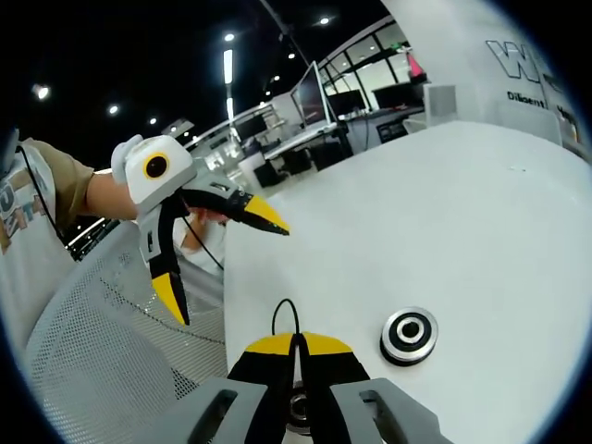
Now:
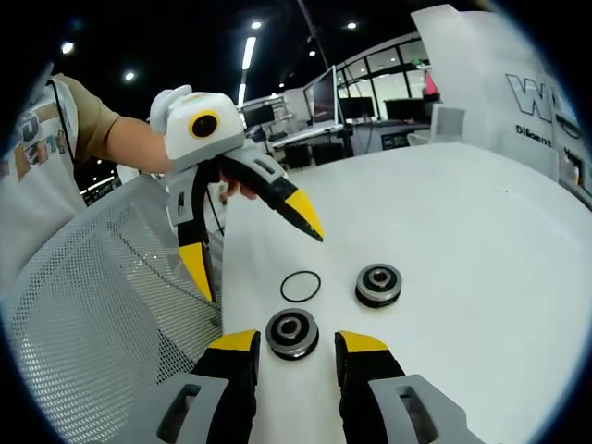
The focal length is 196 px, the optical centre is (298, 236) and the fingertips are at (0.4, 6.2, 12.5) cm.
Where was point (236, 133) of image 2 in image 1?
[186, 167]
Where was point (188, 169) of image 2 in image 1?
[153, 209]
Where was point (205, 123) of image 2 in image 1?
[156, 165]
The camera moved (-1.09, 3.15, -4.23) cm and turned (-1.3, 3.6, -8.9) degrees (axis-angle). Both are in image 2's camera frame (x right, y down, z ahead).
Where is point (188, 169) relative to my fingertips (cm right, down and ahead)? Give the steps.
Same point in image 1: (153, 209)
Lens distortion: too large to triangulate
Depth by eye ≈ 16.4 cm
Right of the camera ≈ -10.9 cm
Down from the camera ≈ -6.6 cm
Offset = (right, down, depth) − fingertips = (-10.9, -6.6, 16.4) − (0.4, 6.2, 12.5) = (-11.3, -12.8, 3.9) cm
If I closed now, would that point be between the fingertips? no
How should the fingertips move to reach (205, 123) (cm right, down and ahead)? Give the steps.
Same point in image 1: (156, 165)
Lens distortion: too large to triangulate
Depth by eye ≈ 13.1 cm
Right of the camera ≈ -7.7 cm
Down from the camera ≈ -9.4 cm
Offset = (right, down, depth) − fingertips = (-7.7, -9.4, 13.1) − (0.4, 6.2, 12.5) = (-8.1, -15.6, 0.6) cm
If I closed now, would that point be between the fingertips? no
